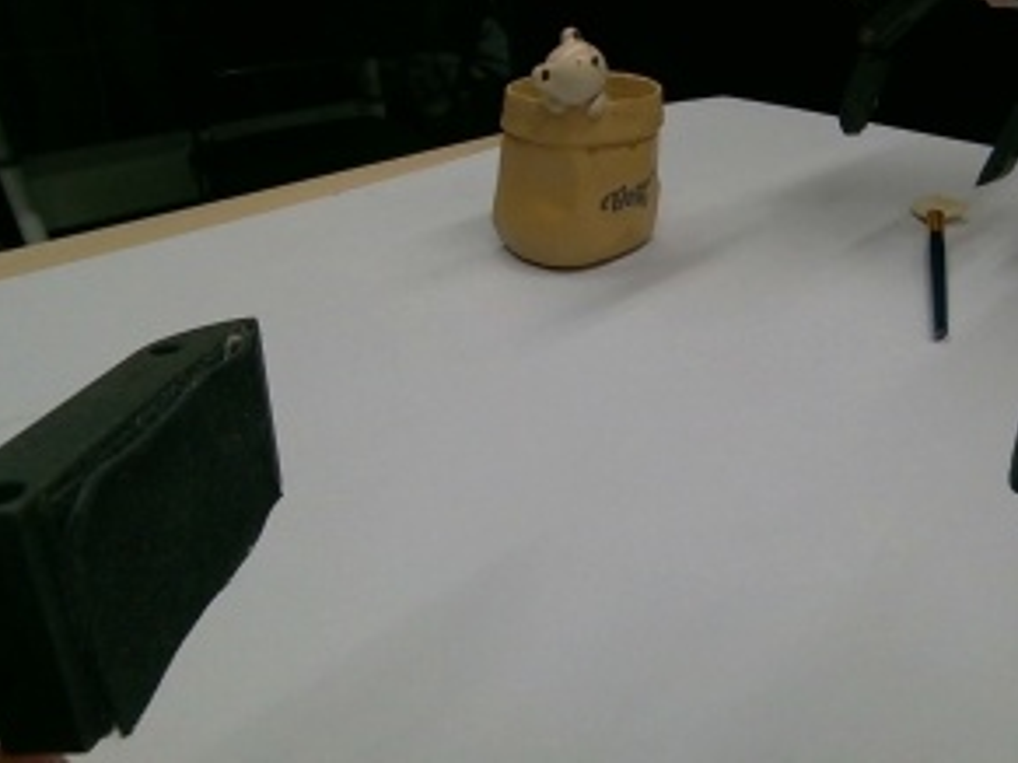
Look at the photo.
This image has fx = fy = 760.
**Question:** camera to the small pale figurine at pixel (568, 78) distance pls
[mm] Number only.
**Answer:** 315

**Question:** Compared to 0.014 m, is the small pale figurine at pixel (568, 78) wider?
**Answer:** Yes.

